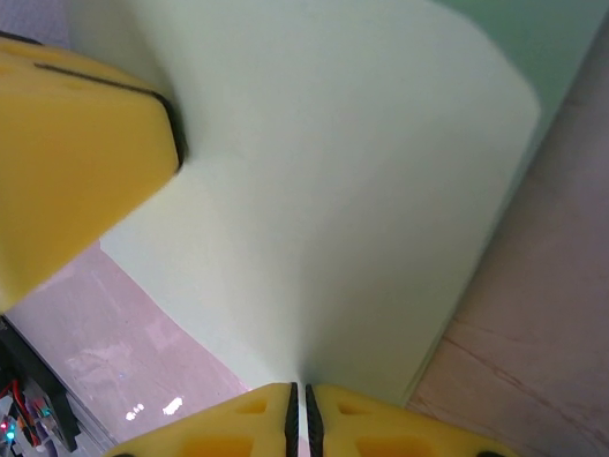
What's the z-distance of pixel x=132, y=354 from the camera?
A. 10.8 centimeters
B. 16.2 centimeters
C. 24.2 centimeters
B
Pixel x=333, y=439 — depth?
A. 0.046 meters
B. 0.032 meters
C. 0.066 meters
C
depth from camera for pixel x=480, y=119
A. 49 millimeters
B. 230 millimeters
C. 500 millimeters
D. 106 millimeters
A
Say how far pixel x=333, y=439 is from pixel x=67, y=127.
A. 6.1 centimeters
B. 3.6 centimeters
A
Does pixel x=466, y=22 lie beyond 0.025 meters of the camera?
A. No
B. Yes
B
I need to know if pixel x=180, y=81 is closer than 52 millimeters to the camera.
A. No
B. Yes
A
